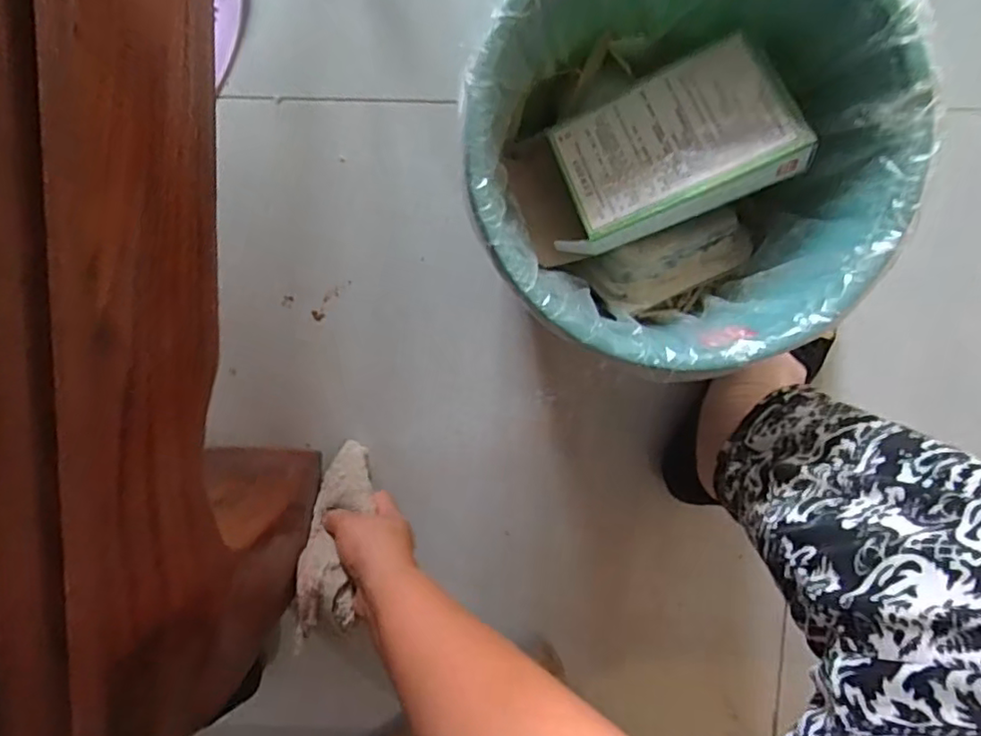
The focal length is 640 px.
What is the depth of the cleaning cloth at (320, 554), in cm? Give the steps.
Opposite edges: (348, 440), (324, 624)
Real span ≈ 15.2 cm
Span in pixels = sqrt((348 - 324)^2 + (624 - 440)^2) = 186 px
Depth = focal length * real span / span in pixels = 640 * 15.2 / 186 = 52.3 cm
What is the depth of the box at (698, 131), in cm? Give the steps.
Opposite edges: (554, 245), (807, 123)
Real span ≈ 17.7 cm
Span in pixels = sqrt((807 - 554)^2 + (245 - 123)^2) = 281 px
Depth = focal length * real span / span in pixels = 640 * 17.7 / 281 = 40.3 cm
